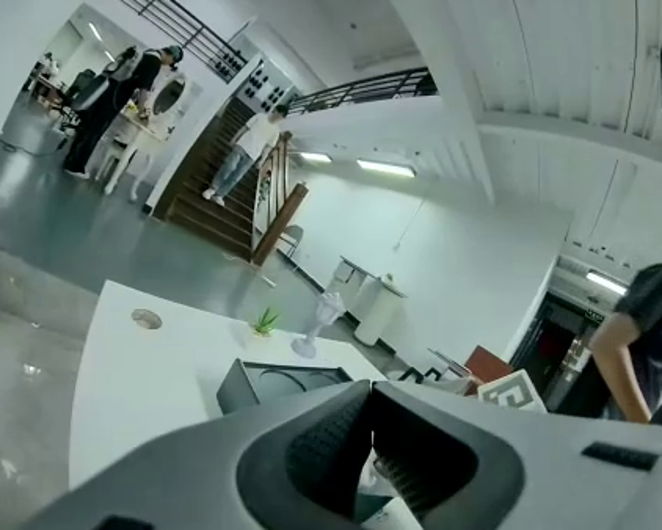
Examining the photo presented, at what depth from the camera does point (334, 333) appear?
105.59 inches

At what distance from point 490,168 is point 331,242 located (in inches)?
107.38

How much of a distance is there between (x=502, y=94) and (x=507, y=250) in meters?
1.644

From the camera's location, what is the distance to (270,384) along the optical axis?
326 mm

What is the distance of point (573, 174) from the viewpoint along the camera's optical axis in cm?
144.6

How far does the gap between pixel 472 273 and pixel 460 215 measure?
2.735 ft

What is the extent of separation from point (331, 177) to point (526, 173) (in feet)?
12.106

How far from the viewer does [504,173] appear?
85.24 inches

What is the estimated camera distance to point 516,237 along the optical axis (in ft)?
7.235

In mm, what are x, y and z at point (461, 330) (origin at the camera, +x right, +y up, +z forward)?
(1425, -725, 2298)

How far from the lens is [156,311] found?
0.418 metres

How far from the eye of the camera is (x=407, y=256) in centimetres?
310.2

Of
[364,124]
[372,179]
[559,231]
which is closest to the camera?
[559,231]

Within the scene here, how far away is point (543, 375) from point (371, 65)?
329.58 inches

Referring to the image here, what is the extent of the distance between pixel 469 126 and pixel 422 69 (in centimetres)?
184.5

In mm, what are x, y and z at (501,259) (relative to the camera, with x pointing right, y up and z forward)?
(1911, 68, 2259)

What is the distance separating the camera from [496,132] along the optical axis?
1.579 metres

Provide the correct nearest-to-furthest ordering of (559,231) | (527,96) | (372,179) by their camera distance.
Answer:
(527,96)
(559,231)
(372,179)

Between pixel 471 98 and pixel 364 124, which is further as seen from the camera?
pixel 364 124

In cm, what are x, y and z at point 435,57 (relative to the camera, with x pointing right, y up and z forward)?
(69.6, 151.4, 127.2)

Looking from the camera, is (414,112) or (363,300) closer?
(414,112)

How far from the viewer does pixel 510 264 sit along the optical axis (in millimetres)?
2173

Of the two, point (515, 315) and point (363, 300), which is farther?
point (363, 300)
